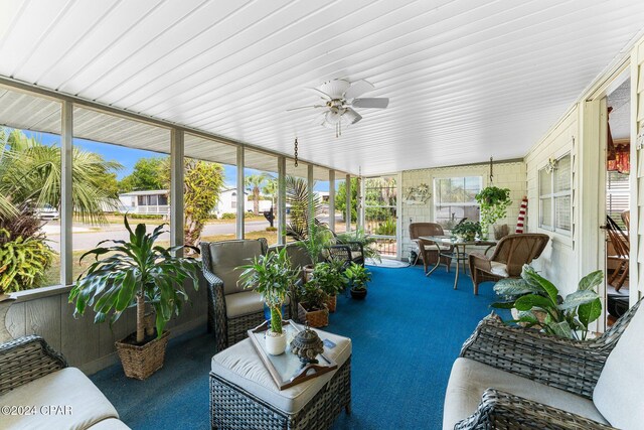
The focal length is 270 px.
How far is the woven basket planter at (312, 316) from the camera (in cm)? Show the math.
Opposite edges: (298, 314), (329, 314)
True span ≈ 34.6 cm
Apparent span = 329 - 298 = 31 px
Distance = focal length · true span / apparent span = 270 · 34.6 / 31 = 301.4 cm
